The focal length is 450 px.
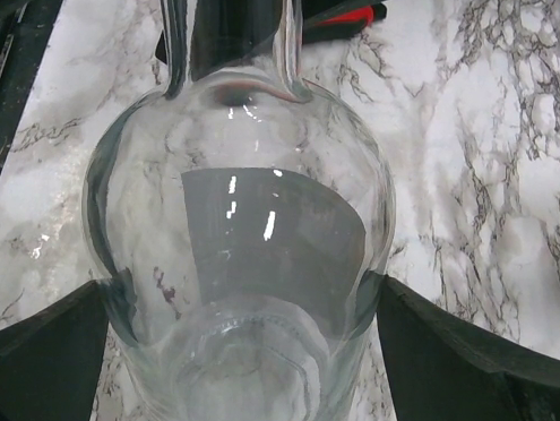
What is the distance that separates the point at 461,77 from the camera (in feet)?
1.165

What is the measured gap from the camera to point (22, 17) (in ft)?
0.911

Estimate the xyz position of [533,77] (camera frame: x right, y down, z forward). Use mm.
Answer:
(209, -110, 377)

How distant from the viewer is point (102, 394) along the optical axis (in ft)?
0.722

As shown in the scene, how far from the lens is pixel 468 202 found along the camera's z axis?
12.55 inches

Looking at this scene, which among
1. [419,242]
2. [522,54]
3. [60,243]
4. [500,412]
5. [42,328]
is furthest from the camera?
[522,54]

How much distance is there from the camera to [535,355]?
82 mm

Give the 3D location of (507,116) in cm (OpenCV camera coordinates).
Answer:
(17.8, -7.4, 35.5)

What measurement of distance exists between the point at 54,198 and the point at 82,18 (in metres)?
0.124

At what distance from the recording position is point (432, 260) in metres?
0.296

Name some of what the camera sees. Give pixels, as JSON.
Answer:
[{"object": "clear wine bottle", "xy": [238, 332]}]

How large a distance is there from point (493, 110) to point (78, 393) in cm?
35.0

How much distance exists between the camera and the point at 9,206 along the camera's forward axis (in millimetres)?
237

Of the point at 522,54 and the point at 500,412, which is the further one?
the point at 522,54

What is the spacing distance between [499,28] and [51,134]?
0.360 m

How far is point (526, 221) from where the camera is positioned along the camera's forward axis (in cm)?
32.7

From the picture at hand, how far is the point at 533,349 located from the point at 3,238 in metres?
0.333

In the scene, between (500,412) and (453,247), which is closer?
(500,412)
